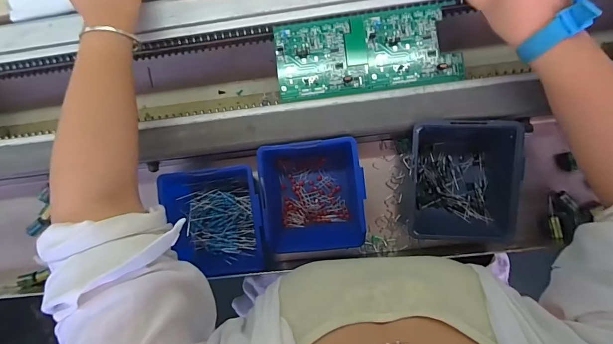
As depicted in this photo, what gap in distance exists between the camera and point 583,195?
0.429m

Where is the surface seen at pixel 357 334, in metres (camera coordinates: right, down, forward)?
(0.043, 0.137, 0.298)

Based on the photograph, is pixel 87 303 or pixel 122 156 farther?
pixel 122 156

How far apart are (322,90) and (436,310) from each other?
10.68 inches

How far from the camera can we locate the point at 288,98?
43.7 centimetres

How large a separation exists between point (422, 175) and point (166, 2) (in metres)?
0.391

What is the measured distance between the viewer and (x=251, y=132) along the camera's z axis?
1.415ft

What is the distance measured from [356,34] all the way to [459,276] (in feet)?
0.977

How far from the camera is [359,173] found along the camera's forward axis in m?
0.411

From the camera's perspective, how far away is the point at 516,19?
1.106ft

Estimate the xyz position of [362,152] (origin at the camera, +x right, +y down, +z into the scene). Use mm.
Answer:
(75, -26, 474)

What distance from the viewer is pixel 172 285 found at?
0.294m

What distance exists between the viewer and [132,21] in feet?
1.322

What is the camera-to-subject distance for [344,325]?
0.994ft

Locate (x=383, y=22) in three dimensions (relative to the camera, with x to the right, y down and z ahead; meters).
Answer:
(0.094, -0.182, 0.431)

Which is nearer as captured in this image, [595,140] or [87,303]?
[87,303]

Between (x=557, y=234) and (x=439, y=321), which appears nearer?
(x=439, y=321)

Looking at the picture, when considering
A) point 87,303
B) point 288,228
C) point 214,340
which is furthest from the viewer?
point 288,228

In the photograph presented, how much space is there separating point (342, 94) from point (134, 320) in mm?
316

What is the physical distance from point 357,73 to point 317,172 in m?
0.136

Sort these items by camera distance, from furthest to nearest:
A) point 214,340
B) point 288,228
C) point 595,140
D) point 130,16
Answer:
1. point 288,228
2. point 130,16
3. point 595,140
4. point 214,340

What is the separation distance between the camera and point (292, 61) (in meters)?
0.438

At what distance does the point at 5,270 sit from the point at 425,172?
0.659 m
